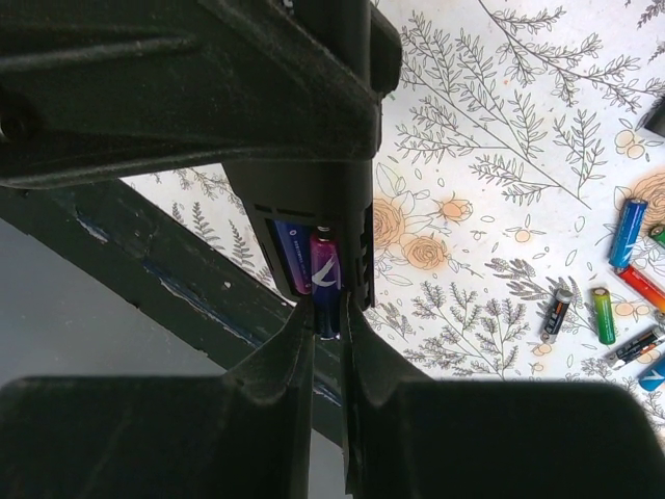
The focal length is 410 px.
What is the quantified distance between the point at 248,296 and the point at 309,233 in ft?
0.811

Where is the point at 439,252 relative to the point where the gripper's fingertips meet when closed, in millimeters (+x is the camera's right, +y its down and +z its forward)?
(76, -21, 138)

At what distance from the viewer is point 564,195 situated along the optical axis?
0.247 m

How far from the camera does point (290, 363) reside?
0.087 meters

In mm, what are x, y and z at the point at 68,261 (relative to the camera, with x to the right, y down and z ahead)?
(-255, 7, 389)

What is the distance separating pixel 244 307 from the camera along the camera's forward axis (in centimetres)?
36.4

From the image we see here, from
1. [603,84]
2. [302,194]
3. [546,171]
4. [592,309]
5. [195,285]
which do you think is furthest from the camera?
[195,285]

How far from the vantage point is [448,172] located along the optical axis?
0.843 ft

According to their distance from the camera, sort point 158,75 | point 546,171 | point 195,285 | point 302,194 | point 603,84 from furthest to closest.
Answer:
point 195,285
point 546,171
point 603,84
point 302,194
point 158,75

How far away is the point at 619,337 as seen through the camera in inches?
11.28

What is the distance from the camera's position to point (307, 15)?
0.066m

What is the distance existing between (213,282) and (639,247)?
0.315m

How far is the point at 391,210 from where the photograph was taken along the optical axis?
28.0 cm

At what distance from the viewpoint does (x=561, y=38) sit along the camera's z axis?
20.8 centimetres

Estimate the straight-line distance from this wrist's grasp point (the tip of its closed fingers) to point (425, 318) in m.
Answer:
0.188

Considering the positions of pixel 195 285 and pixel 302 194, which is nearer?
pixel 302 194

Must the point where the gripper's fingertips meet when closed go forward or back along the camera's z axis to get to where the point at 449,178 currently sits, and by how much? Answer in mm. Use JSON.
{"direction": "forward", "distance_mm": 109}

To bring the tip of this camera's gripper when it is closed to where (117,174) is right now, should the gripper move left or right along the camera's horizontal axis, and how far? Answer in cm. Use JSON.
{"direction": "left", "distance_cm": 4.2}

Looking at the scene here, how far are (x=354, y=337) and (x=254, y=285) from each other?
25.5 centimetres

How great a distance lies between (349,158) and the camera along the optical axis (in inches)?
3.11

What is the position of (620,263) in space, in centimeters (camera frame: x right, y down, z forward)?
(17.7, 0.6, 24.8)

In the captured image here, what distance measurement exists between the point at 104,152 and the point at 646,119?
0.259 m

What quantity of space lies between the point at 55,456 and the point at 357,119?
0.063 meters

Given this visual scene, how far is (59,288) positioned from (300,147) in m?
0.435

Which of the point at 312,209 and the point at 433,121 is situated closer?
the point at 312,209

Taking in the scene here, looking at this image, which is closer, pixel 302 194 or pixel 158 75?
pixel 158 75

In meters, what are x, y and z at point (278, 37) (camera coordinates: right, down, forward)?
(-0.008, -0.034, 0.064)
